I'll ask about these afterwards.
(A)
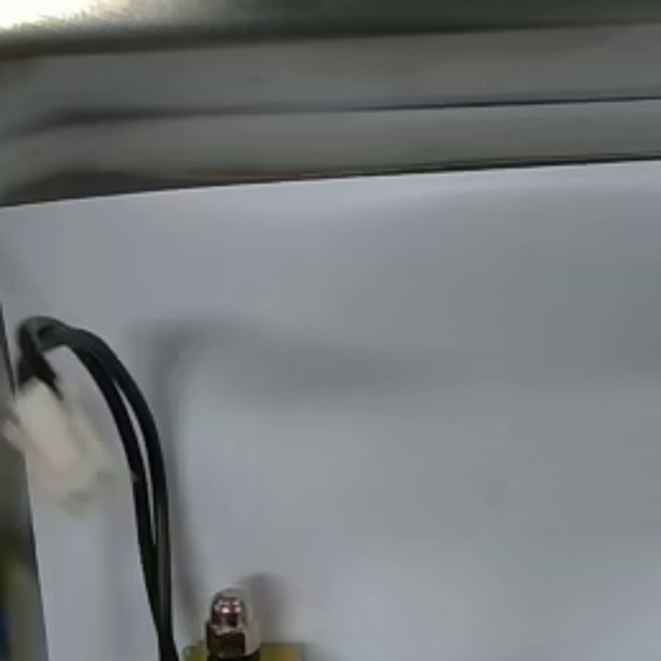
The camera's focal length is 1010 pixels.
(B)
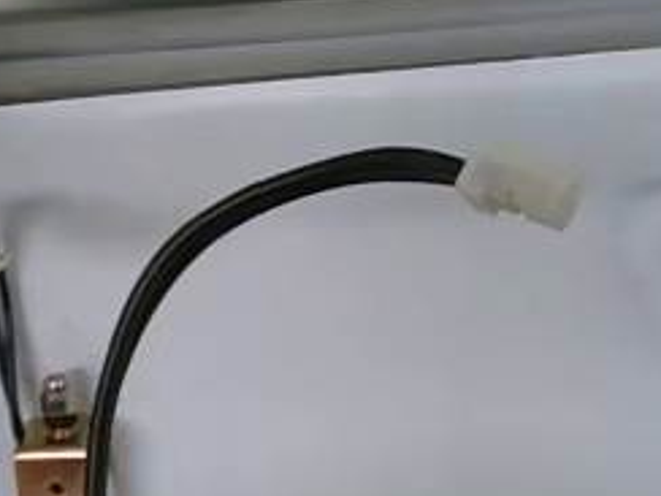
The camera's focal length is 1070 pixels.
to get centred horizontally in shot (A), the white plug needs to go right.
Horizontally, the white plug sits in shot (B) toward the right.
